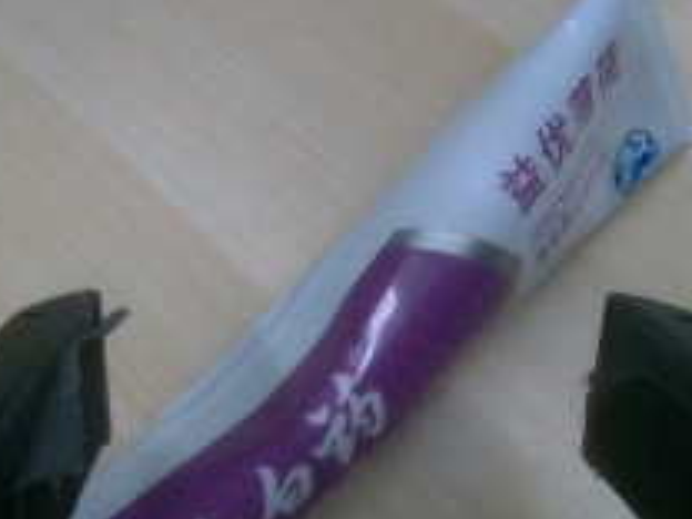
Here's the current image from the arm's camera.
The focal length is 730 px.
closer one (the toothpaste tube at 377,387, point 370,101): toothpaste tube at 377,387
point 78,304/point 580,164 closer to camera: point 78,304
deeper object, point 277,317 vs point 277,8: point 277,8
